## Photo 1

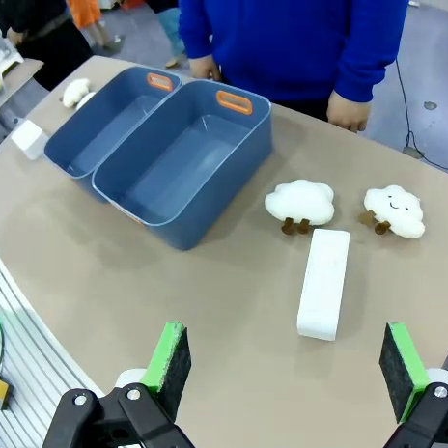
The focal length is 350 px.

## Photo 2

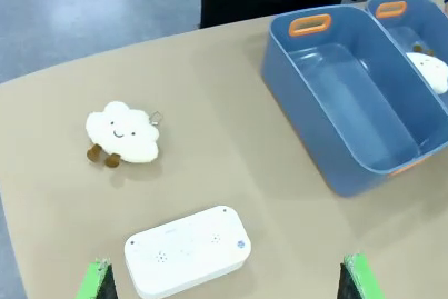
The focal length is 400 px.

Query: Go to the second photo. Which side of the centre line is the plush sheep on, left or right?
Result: left
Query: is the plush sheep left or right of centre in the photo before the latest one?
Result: right
